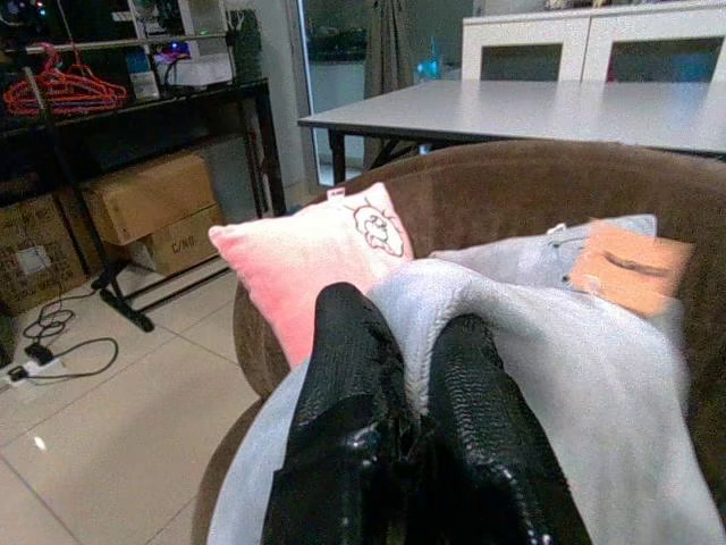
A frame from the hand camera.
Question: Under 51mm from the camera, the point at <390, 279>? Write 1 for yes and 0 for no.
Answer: 0

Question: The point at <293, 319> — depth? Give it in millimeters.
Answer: approx. 511mm

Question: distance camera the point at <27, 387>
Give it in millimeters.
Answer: approx. 1323mm

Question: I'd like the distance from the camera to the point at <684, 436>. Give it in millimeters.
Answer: approx. 138mm

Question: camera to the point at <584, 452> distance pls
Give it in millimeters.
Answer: approx. 106mm

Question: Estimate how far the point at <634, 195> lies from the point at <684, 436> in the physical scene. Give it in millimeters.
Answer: approx. 520mm

